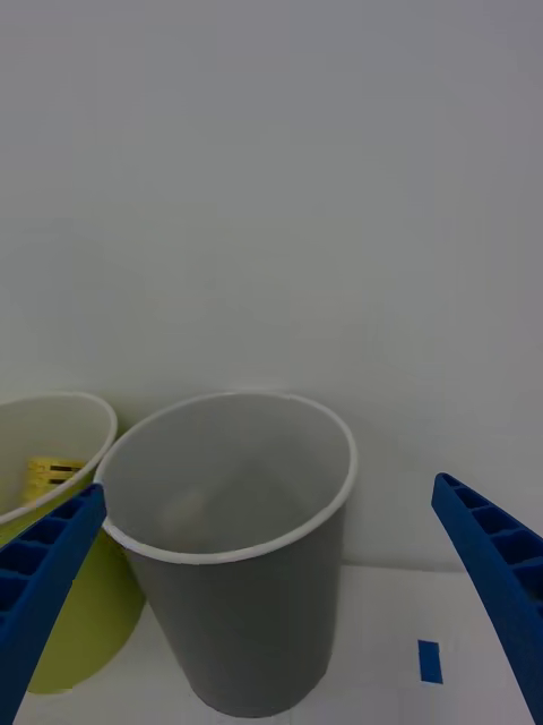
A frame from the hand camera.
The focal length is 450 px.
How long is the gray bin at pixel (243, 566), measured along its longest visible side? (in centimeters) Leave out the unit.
28.3

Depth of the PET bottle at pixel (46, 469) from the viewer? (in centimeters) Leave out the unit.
46.9

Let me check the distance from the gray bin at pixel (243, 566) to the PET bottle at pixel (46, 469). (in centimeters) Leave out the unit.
29.5

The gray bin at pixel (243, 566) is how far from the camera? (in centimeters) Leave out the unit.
27.2

